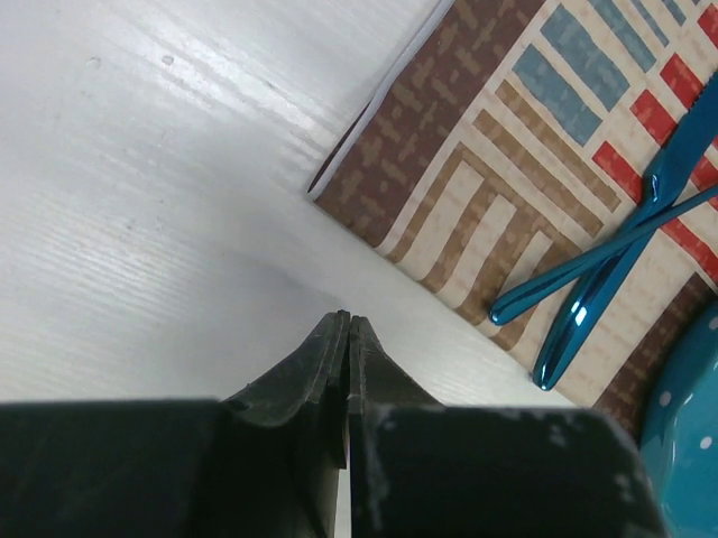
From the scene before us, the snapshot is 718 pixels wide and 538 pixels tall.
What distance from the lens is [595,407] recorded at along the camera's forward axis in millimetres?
208

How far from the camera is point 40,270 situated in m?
0.138

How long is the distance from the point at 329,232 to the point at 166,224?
5.4 centimetres

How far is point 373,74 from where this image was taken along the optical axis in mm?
149

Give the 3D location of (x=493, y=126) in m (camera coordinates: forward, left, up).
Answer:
(0.159, -0.053, 0.057)

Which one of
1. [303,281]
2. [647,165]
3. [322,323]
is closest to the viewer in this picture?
[322,323]

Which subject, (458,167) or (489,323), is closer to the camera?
(458,167)

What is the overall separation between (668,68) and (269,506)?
21.2cm

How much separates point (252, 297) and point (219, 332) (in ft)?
0.057

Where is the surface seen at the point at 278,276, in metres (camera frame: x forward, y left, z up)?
(0.158, 0.025, 0.002)

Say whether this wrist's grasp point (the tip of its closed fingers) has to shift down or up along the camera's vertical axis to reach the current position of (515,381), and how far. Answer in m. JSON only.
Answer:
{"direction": "down", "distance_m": 0.030}

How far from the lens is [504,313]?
17.1 centimetres

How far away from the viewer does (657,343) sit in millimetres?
207

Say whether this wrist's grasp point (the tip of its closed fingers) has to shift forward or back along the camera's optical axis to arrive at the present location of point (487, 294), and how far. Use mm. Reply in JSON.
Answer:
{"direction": "forward", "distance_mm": 26}

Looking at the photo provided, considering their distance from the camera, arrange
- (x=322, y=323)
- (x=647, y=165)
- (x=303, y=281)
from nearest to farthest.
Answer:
(x=322, y=323), (x=303, y=281), (x=647, y=165)

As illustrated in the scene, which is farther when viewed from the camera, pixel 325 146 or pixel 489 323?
pixel 489 323

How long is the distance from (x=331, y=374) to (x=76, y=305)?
9.8cm

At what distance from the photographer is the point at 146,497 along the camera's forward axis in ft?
0.101

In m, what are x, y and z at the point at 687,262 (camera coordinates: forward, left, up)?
(0.198, -0.157, 0.009)

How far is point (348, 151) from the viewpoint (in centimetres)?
15.0

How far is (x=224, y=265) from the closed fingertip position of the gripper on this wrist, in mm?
44

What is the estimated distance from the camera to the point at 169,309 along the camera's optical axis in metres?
0.152

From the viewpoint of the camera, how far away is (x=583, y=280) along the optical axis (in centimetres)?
18.3

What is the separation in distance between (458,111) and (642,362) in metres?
0.152

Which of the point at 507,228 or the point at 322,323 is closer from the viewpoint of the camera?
the point at 322,323

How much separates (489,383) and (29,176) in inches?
7.41

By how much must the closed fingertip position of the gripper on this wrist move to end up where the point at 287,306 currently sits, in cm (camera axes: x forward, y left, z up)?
(1.2, 1.8, 0.7)
